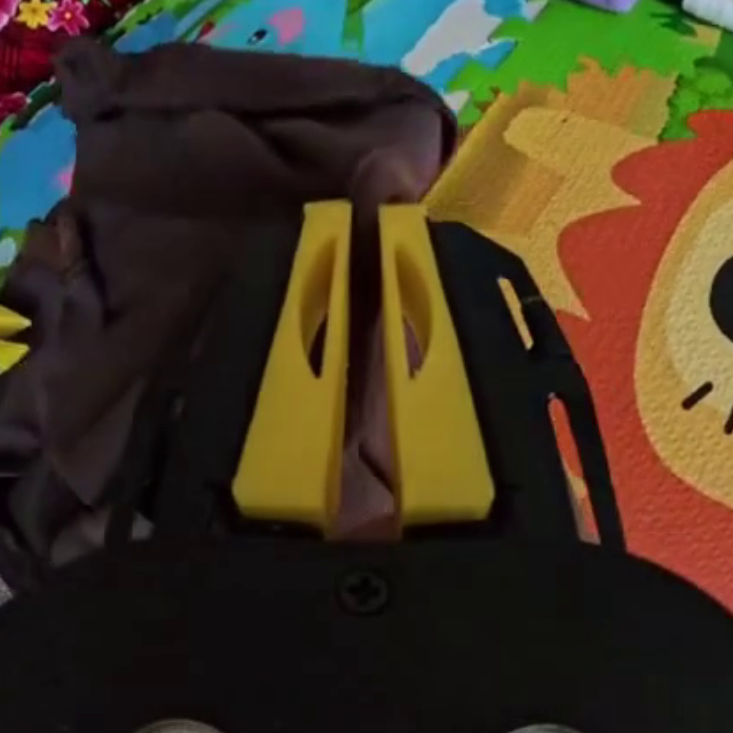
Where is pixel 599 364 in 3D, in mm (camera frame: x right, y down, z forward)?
(153, 5, 314)

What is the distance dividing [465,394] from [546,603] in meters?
0.03

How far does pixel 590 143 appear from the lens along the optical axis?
372mm

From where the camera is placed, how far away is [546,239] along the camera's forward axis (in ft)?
1.17

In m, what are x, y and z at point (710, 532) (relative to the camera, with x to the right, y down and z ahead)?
(0.200, 0.112, 0.257)

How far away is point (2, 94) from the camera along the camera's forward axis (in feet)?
2.36

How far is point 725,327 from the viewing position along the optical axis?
0.29 metres

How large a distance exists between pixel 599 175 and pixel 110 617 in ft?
1.37

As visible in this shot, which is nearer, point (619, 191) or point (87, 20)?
point (619, 191)

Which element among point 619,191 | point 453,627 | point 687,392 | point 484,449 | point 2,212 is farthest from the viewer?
point 2,212

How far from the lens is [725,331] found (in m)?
0.29

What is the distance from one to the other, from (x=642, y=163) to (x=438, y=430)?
0.39m

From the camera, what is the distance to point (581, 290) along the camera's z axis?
1.099 ft

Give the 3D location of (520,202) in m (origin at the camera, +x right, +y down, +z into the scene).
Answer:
(0.126, -0.128, 0.377)

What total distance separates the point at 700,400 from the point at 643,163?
200 mm

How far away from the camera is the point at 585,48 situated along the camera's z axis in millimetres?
409

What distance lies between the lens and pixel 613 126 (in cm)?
36.9

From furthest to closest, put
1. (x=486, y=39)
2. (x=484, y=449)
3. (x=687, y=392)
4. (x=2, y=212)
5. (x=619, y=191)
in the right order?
(x=2, y=212) → (x=486, y=39) → (x=619, y=191) → (x=687, y=392) → (x=484, y=449)

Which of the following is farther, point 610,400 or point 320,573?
point 610,400

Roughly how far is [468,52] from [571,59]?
0.12 m

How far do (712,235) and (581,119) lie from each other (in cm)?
16.2

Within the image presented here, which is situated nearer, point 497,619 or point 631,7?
point 497,619

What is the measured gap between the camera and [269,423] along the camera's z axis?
7.5cm
